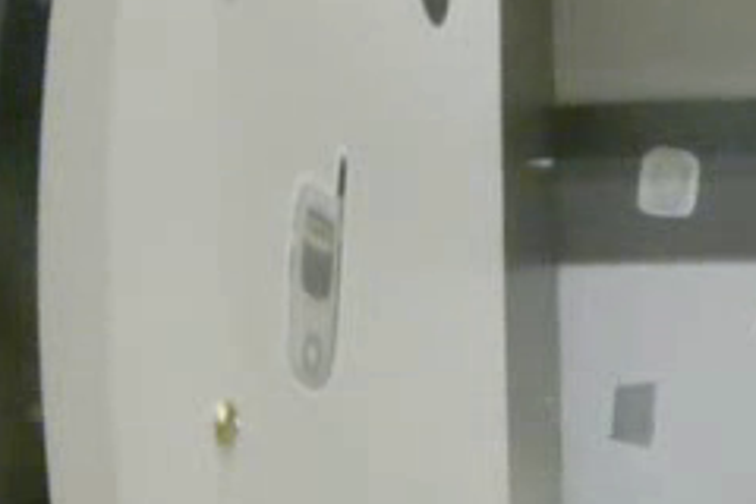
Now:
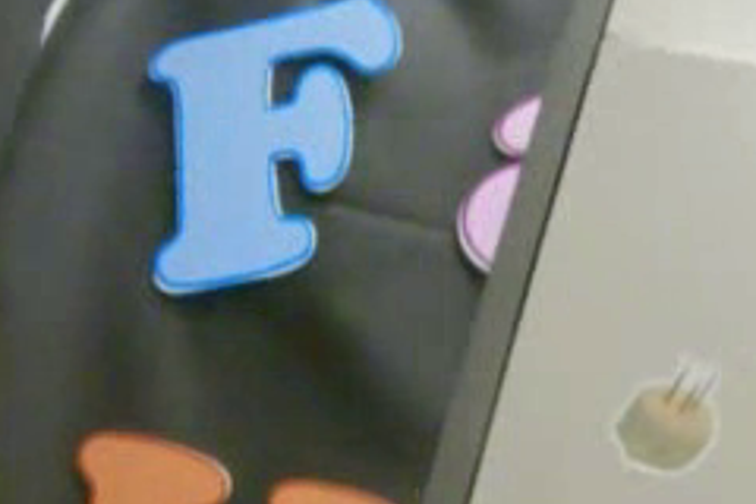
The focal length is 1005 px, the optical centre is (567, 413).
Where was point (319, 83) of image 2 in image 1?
out of view
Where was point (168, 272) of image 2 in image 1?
hidden
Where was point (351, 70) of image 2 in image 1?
out of view
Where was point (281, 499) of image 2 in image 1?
hidden
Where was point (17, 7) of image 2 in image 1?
out of view
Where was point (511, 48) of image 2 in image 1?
out of view
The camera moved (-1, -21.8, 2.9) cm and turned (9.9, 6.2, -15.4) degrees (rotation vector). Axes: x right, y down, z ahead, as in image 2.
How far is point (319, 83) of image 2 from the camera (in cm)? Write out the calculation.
Match in image 1: out of view, so can't triangulate
Estimated depth ≈ 92.9 cm
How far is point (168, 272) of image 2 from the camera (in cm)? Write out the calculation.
Match in image 1: hidden, so can't triangulate
Estimated depth ≈ 90.2 cm
